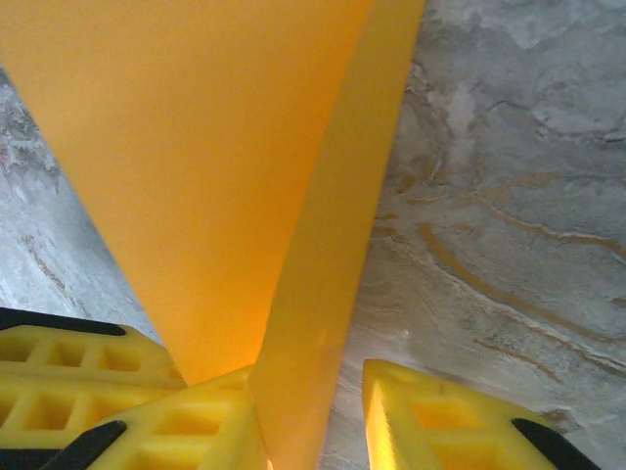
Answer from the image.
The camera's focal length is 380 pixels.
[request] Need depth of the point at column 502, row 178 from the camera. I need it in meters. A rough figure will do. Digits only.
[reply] 0.08
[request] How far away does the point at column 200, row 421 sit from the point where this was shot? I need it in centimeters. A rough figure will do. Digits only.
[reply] 7
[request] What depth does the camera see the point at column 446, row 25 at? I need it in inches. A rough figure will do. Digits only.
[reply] 3
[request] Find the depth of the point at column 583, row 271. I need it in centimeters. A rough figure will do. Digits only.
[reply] 7
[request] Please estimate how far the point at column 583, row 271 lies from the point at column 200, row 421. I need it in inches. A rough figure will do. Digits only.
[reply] 3
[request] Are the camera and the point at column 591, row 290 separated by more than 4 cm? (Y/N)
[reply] Y
